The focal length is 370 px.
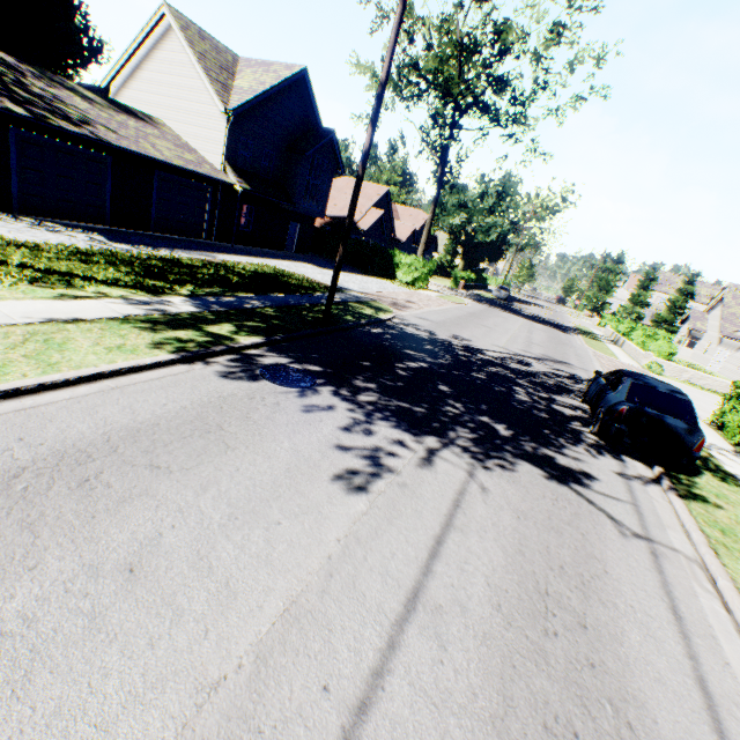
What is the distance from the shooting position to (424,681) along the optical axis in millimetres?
2889

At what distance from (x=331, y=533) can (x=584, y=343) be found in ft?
90.1

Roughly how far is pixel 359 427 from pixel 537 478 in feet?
10.6

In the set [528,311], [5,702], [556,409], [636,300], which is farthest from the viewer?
[636,300]

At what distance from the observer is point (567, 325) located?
38.4 metres

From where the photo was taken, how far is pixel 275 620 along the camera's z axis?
9.85 ft

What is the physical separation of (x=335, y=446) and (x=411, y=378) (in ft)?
13.8

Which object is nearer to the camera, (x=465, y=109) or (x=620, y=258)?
(x=465, y=109)

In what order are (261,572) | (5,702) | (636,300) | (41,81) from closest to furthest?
1. (5,702)
2. (261,572)
3. (41,81)
4. (636,300)

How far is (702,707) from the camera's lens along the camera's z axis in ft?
11.0

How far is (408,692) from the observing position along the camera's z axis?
2.79 m

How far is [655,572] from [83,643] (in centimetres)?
630

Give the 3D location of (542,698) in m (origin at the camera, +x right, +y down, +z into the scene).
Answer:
(1.41, 2.68, 3.02)

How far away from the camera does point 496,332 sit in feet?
67.1

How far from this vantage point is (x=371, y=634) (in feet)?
10.2

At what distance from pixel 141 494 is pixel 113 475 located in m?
0.42

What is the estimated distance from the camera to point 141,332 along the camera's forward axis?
7.19 metres

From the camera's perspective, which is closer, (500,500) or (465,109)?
(500,500)

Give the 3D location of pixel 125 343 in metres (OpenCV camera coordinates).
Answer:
(-4.33, -0.46, 6.55)

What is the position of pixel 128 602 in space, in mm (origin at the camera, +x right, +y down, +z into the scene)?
(-1838, 1776, 2820)

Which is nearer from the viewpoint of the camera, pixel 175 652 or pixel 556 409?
pixel 175 652

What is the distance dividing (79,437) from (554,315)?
51.7 meters

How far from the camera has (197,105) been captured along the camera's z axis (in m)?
21.0
